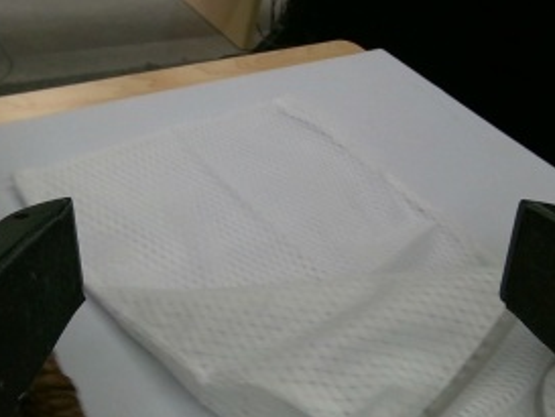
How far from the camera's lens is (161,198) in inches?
12.72

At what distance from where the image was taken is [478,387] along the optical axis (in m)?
0.282

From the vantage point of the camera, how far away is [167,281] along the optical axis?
0.905 ft

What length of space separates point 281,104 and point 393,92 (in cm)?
15.5

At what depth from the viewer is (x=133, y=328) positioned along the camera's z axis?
245 mm

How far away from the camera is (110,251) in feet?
0.915

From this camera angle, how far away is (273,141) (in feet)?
1.322

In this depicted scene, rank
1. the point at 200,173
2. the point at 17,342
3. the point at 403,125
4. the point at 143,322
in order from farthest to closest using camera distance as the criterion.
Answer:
the point at 403,125
the point at 200,173
the point at 143,322
the point at 17,342

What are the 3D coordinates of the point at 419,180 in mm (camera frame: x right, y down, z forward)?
(132, -27, 424)

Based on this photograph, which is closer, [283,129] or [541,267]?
[541,267]

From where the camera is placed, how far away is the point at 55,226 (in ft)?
0.276

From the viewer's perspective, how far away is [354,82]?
0.519 metres

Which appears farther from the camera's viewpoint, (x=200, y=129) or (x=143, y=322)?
(x=200, y=129)

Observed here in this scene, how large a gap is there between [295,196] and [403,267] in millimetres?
99

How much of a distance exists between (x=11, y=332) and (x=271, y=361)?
202 millimetres

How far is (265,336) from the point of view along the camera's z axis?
0.268m

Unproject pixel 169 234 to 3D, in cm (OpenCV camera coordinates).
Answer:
(-7.5, 1.8, 30.2)

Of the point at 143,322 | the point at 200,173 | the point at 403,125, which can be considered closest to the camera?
the point at 143,322

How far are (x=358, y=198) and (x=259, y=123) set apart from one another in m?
0.118

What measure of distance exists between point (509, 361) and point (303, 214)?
170mm

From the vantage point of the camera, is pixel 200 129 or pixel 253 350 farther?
pixel 200 129

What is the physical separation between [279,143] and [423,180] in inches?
5.56

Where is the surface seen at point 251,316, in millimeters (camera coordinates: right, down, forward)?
(-17, 67, 275)
